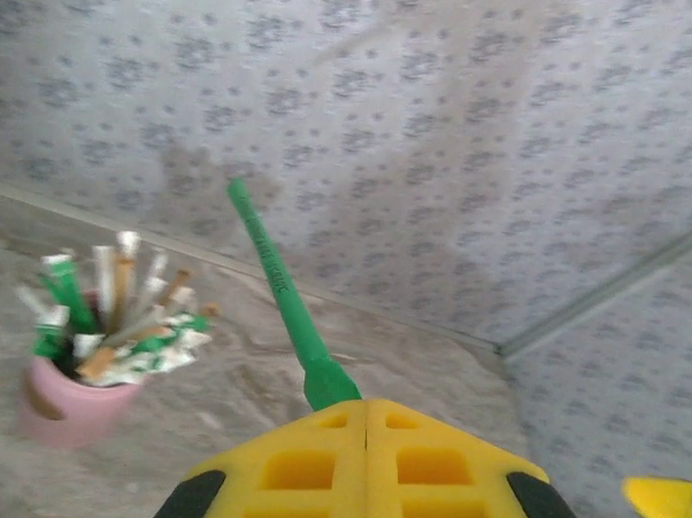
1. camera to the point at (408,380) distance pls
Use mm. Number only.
844
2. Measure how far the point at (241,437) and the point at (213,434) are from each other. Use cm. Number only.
4
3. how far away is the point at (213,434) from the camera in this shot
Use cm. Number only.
58
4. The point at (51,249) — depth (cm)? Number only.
60
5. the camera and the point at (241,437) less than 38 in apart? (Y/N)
Y.
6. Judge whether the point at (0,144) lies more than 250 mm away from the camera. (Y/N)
Y.
